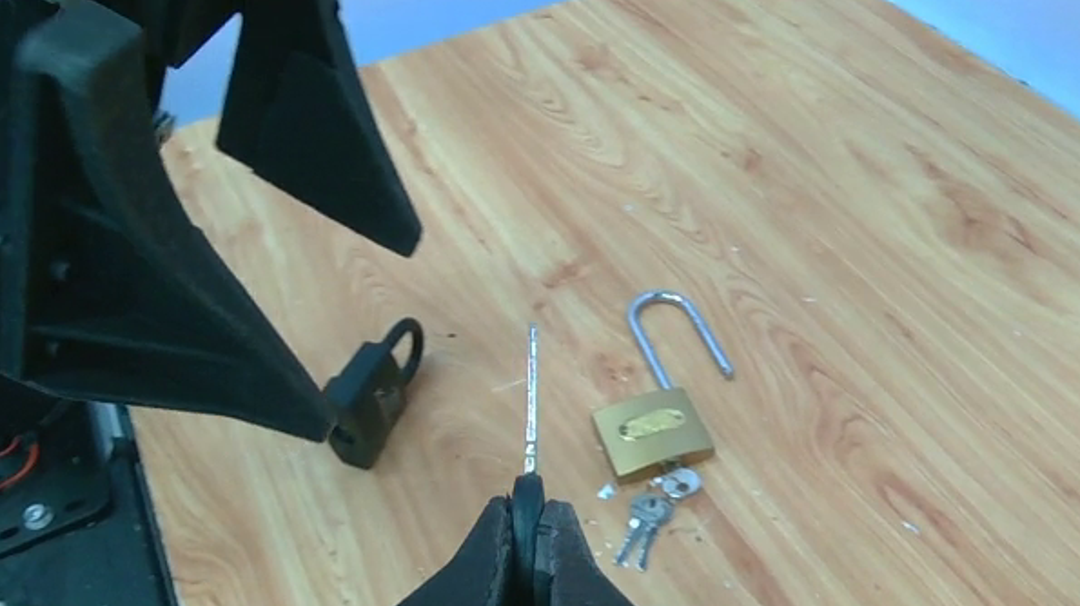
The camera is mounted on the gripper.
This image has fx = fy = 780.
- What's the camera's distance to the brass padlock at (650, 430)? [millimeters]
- 430 mm
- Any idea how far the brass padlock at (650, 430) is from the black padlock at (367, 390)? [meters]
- 0.154 m
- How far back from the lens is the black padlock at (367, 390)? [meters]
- 0.412 m
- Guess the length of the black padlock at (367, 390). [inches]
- 3.4 in
